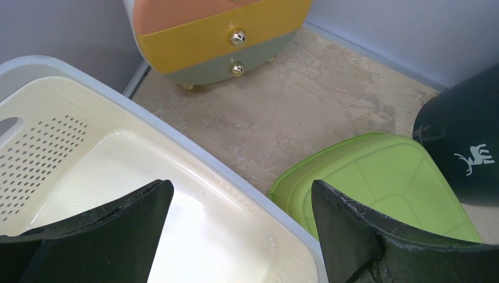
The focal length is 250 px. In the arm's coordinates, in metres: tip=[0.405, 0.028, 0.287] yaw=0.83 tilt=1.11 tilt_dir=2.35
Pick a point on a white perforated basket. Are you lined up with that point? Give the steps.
White perforated basket: at (87, 147)
Spot straight below the gripper: (231, 202)
Gap right in the image ≈ -0.215 m
Gap up in the image ≈ 0.075 m
Image right, in the arm's axes = (cos(yaw), sin(yaw)) = (cos(0.83), sin(0.83)) = (0.675, 0.738)
Image up, in the arm's axes = (-sin(yaw), cos(yaw)) = (-0.738, 0.675)
Move = gap right · image right + gap up · image up = -0.215 · (0.675, 0.738) + 0.075 · (-0.738, 0.675) = (-0.200, -0.108) m
Target = tip + move = (0.405, 0.028) + (-0.200, -0.108) = (0.205, -0.080) m
Length of the move = √((-0.200)² + (-0.108)²) = 0.227 m
Lined up (within 0.02 m)? 0.227 ≥ 0.02, so no
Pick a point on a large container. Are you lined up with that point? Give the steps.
Large container: at (456, 124)
Spot straight below the gripper: (231, 202)
Gap right in the image ≈ 0.331 m
Gap up in the image ≈ 0.113 m
Image right, in the arm's axes = (cos(yaw), sin(yaw)) = (cos(0.83), sin(0.83)) = (0.675, 0.738)
Image up, in the arm's axes = (-sin(yaw), cos(yaw)) = (-0.738, 0.675)
Move = gap right · image right + gap up · image up = 0.331 · (0.675, 0.738) + 0.113 · (-0.738, 0.675) = (0.140, 0.321) m
Target = tip + move = (0.405, 0.028) + (0.140, 0.321) = (0.545, 0.349) m
Length of the move = √(0.140² + 0.321²) = 0.350 m
Lined up (within 0.02 m)? 0.350 ≥ 0.02, so no
